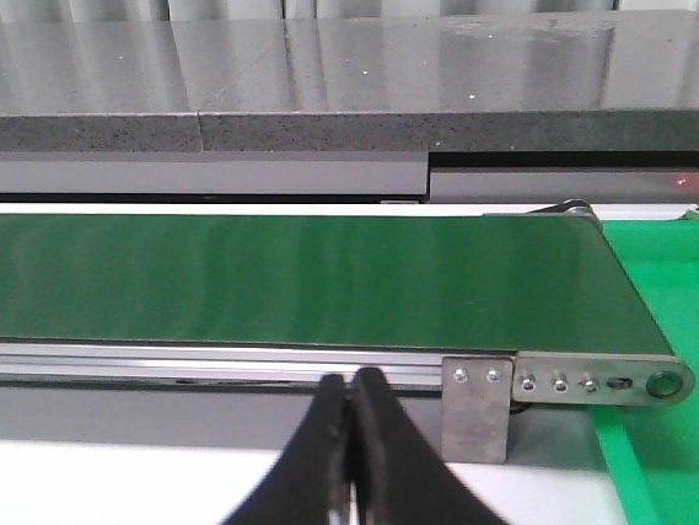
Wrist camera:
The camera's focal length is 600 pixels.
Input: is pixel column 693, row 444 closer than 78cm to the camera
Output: yep
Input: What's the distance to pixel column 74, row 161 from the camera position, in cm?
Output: 62.4cm
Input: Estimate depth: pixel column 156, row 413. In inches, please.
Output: 14.6in
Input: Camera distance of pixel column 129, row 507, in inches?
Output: 12.4in
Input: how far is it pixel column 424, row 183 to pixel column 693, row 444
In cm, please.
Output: 34.3cm
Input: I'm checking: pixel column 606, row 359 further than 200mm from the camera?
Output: yep
